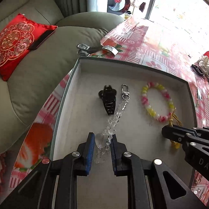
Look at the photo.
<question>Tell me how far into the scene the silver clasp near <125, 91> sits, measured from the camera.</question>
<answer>155 millimetres</answer>
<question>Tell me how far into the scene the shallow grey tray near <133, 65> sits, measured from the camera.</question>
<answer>146 millimetres</answer>
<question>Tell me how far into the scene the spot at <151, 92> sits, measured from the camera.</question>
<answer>159 millimetres</answer>
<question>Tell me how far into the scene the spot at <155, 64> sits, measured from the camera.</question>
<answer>198 millimetres</answer>
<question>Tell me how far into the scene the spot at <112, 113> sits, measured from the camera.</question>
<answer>139 millimetres</answer>
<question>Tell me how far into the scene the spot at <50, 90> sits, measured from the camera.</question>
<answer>295 millimetres</answer>
